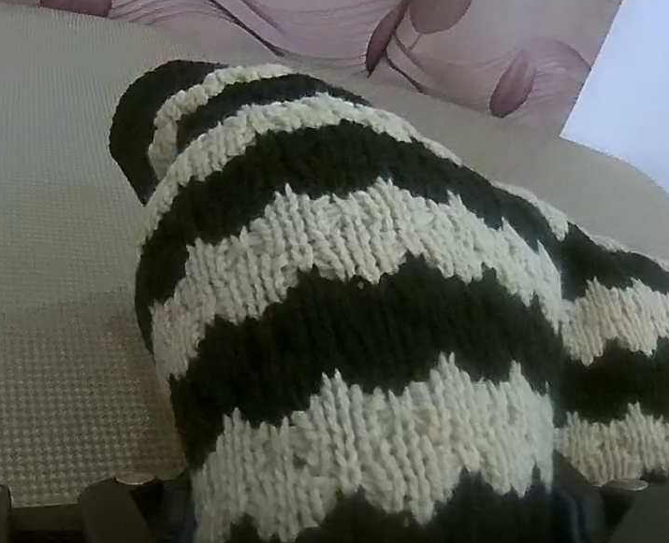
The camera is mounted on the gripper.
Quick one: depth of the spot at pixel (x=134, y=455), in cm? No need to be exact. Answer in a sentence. The spot at pixel (x=134, y=455) is at a depth of 21 centimetres.
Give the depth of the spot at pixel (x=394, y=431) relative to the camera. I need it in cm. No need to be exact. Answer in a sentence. The distance between the lens and the spot at pixel (x=394, y=431) is 10 centimetres.
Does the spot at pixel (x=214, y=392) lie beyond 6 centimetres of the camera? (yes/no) Yes.
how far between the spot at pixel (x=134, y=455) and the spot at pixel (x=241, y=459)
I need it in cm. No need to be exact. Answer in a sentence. The direct distance between the spot at pixel (x=134, y=455) and the spot at pixel (x=241, y=459) works out to 13 centimetres.
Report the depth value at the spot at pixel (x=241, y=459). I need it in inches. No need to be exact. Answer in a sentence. The spot at pixel (x=241, y=459) has a depth from the camera of 4 inches.
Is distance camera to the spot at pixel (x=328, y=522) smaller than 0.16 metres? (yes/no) Yes.
